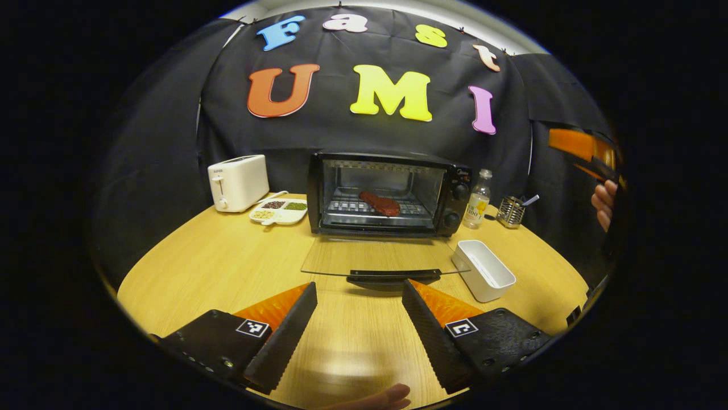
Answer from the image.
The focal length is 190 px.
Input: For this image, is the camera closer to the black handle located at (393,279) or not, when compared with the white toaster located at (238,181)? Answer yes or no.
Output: Yes
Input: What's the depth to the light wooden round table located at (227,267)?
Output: It's 264 mm away.
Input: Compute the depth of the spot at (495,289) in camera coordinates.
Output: The depth is 200 mm.
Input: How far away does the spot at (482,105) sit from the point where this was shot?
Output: That's 591 mm.
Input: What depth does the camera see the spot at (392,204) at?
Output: I'd say 450 mm.
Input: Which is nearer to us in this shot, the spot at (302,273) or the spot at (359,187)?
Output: That would be the spot at (302,273).
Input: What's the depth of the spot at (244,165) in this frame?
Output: It's 444 mm away.
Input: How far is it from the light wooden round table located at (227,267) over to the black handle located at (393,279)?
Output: 305 mm
